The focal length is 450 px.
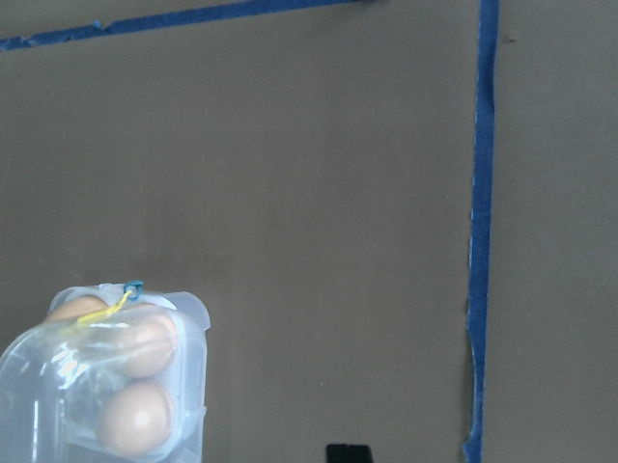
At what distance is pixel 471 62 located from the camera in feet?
0.802

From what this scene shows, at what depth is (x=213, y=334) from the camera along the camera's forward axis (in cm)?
29.6

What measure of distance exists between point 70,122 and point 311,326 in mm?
239

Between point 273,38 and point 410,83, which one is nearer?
point 410,83

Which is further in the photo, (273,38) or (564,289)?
(273,38)

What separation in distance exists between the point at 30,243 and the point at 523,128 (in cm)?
35.9

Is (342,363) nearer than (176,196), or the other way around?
(342,363)

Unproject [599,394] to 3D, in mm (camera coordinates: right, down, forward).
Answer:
(145, 83, 223)

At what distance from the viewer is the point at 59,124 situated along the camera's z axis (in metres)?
0.342

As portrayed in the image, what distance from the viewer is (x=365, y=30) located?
0.866 feet

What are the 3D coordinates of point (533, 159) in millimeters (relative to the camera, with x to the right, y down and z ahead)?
(117, -37, 234)

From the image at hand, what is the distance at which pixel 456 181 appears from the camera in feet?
0.810

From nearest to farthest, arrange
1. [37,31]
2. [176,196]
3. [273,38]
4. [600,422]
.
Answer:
[600,422]
[273,38]
[176,196]
[37,31]

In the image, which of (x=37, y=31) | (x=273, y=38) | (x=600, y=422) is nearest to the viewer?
(x=600, y=422)

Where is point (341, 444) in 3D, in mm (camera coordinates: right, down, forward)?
(18, 127, 265)

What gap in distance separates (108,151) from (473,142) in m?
0.251

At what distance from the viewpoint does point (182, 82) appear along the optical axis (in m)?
0.306

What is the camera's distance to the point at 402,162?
25.7cm

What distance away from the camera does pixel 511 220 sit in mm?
237

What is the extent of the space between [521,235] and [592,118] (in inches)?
2.69

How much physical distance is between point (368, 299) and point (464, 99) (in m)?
0.125

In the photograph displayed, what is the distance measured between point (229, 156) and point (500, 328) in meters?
0.193

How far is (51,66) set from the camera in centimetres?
34.5
